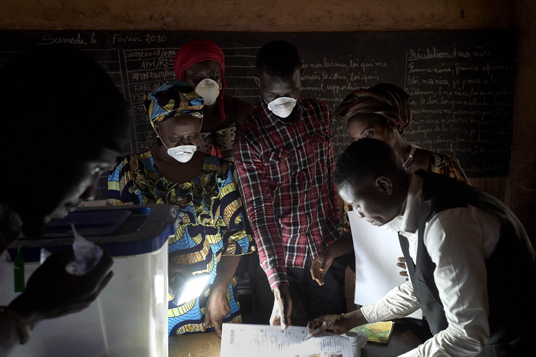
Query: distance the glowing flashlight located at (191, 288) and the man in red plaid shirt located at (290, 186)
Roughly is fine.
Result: approximately 2 ft
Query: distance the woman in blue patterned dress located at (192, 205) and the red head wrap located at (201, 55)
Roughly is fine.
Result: approximately 2 ft
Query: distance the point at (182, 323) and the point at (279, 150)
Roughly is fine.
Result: approximately 2 ft
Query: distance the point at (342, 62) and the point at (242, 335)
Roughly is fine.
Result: approximately 6 ft
